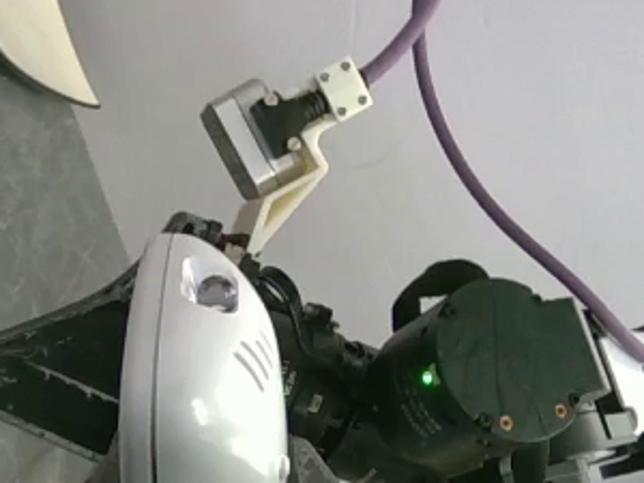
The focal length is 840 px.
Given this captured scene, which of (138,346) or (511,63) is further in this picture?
(511,63)

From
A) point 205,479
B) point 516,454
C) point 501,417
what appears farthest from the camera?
point 516,454

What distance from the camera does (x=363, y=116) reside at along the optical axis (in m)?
0.796

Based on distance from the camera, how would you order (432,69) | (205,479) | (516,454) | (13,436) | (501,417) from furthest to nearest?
1. (432,69)
2. (13,436)
3. (516,454)
4. (501,417)
5. (205,479)

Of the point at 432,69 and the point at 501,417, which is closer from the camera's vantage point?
the point at 501,417

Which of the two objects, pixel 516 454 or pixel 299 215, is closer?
pixel 516 454

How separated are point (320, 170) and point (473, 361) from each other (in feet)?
0.323

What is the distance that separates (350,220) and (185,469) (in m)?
0.723

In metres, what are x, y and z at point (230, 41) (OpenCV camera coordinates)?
(-0.084, -0.179, 0.782)

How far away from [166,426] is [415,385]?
20.4 cm

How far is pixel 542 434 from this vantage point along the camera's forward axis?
0.908ft

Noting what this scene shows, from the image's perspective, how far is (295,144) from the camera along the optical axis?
33.0cm

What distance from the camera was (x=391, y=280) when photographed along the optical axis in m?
0.822

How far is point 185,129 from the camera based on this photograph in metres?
0.791

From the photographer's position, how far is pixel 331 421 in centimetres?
32.2

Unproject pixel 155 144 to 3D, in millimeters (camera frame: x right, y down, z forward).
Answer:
(-156, -90, 791)

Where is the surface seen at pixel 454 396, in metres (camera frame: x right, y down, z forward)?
(0.042, 0.050, 0.272)

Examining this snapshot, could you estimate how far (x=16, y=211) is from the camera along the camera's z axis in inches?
21.73

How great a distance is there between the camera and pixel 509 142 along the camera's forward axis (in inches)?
31.57

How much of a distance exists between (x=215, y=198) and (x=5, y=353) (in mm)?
503

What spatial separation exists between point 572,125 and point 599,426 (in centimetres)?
47.9

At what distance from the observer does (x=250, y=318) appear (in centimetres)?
10.2

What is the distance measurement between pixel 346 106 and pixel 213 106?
5.0cm
